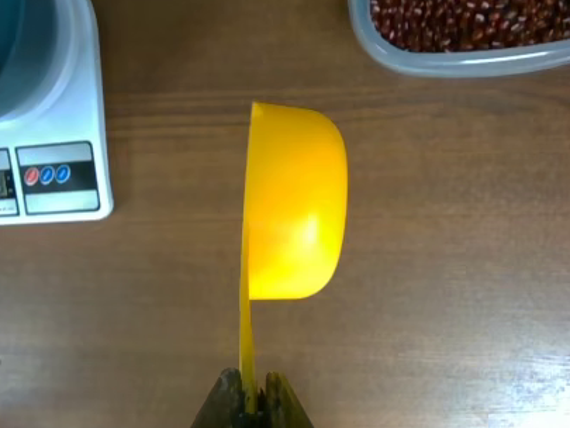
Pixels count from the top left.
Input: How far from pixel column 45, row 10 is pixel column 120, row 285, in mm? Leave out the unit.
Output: 212
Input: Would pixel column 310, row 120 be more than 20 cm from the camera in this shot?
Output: No.
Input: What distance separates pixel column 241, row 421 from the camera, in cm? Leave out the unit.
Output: 7.6
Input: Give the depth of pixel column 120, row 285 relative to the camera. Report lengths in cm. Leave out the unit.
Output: 37.6
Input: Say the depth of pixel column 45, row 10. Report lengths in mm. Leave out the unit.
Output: 301
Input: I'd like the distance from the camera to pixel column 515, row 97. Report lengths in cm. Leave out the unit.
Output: 33.7
